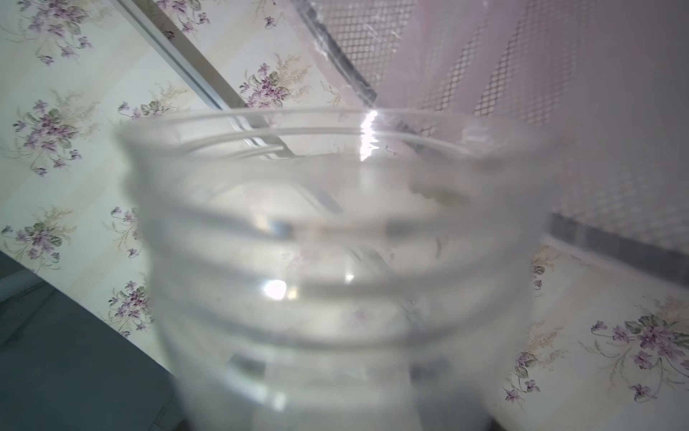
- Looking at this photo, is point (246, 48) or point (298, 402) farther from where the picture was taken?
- My answer is point (246, 48).
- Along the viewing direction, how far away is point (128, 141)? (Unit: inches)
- Point (128, 141) sits about 20.0in away.
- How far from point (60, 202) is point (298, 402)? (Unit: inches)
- approx 29.0in
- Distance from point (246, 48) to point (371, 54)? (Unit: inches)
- My estimate is 19.7in.
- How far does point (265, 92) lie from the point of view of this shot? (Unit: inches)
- Somewhere near 21.2in.
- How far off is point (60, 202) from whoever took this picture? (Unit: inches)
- Close to 20.8in.
